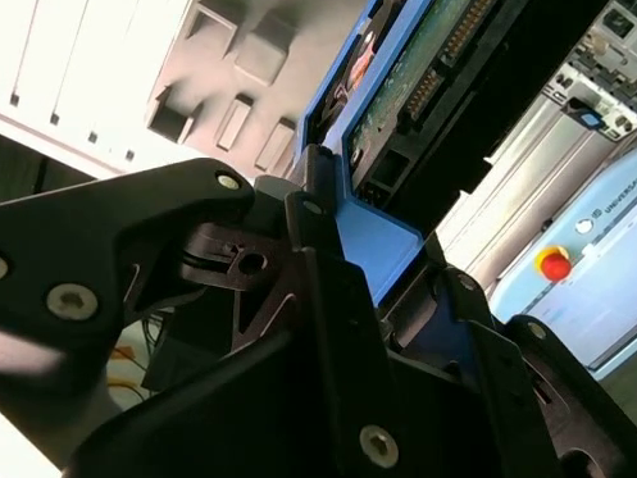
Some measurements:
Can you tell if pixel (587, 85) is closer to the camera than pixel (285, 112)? Yes
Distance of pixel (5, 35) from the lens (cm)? 47.1 centimeters
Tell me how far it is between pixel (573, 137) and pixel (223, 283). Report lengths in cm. 50.3 centimeters
